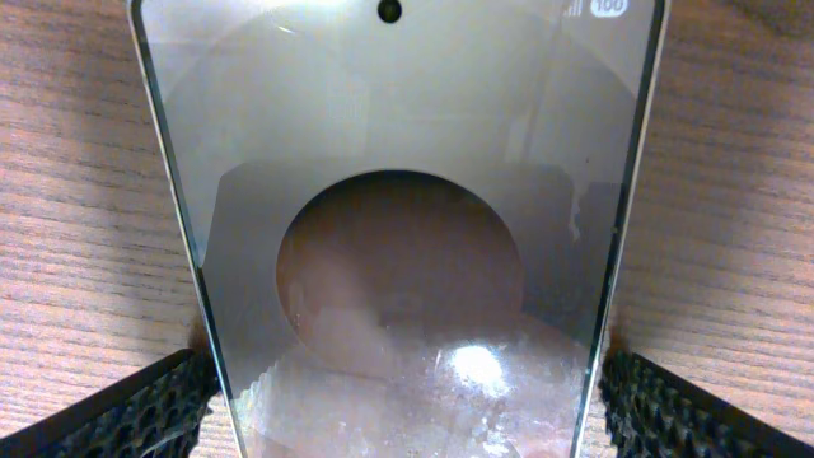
How far is the phone at 402,135 from my fingertips? -> 5.6 centimetres
